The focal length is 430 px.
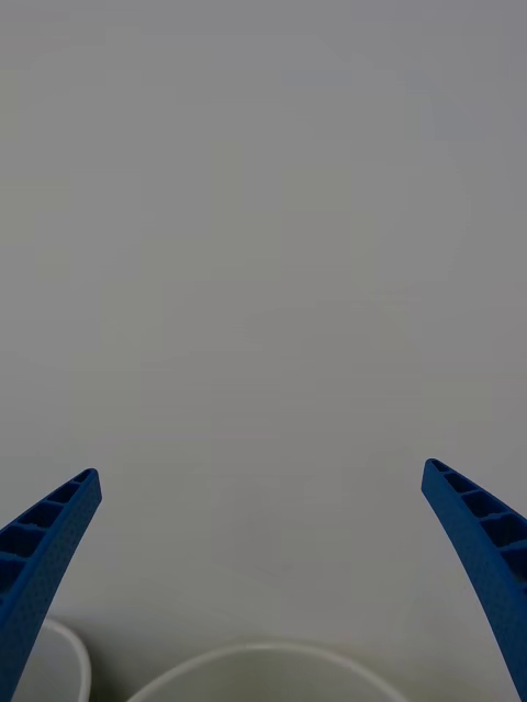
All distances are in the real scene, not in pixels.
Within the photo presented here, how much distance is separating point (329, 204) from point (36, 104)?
0.271 metres

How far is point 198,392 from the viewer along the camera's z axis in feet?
1.098

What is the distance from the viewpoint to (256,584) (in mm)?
325

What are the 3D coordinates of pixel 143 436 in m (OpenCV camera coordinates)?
(-0.095, 0.067, 0.343)

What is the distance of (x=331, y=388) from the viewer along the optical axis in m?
0.316

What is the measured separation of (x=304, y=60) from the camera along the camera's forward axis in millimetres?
328

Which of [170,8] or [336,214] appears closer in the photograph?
[336,214]

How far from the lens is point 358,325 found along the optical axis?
314mm

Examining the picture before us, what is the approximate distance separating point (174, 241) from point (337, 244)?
0.421 ft

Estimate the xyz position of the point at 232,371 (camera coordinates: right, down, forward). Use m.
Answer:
(-0.023, 0.015, 0.330)

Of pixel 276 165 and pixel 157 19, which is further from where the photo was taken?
pixel 157 19

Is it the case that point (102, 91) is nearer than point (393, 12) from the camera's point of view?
No

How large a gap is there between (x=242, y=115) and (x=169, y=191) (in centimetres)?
8.2

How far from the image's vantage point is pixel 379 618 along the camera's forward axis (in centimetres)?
30.7

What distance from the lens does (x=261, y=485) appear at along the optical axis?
12.78 inches

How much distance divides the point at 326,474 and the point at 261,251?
6.84 inches

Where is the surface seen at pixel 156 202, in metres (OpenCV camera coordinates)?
(-0.085, -0.121, 0.347)

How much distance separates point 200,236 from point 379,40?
0.650 feet

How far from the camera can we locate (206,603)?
0.332 meters

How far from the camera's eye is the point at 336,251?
0.319 meters

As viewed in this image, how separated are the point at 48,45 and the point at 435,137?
33.4cm
